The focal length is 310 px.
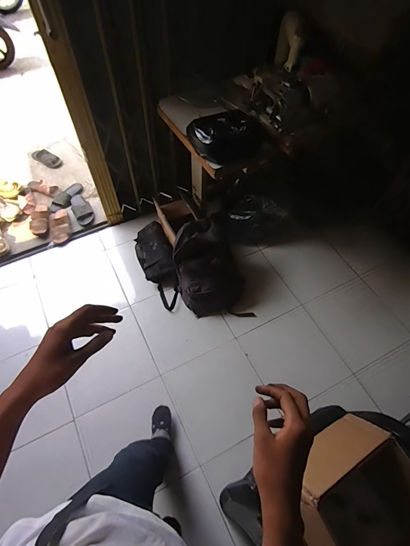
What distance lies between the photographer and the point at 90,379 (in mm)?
1441

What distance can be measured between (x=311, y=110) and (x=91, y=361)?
142.5 centimetres

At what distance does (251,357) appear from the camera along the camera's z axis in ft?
5.05

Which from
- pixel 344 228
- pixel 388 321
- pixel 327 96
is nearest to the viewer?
pixel 327 96

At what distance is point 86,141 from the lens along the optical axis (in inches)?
58.02

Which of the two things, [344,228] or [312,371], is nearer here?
[312,371]

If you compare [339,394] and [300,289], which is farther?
[300,289]

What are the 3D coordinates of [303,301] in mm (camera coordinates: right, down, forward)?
(527, 153, 1678)

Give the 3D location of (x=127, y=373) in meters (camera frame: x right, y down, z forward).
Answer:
(-0.360, 0.467, 1.462)

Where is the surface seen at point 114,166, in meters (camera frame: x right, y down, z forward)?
(-0.471, -0.560, 1.647)

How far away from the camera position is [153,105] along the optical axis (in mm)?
1485

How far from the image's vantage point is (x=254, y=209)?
167.2cm

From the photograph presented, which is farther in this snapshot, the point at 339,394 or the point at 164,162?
the point at 164,162

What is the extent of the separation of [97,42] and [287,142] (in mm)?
807

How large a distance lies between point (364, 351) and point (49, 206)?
1.98 metres

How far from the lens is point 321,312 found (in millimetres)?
1643

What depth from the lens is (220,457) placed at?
4.199 feet

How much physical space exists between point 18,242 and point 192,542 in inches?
67.36

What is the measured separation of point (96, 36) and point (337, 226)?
1.44 metres

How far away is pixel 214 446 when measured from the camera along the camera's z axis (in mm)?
1303

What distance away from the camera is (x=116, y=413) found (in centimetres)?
137.3

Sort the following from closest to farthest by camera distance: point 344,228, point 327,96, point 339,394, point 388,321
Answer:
point 327,96 → point 339,394 → point 388,321 → point 344,228

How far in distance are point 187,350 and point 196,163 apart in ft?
2.98
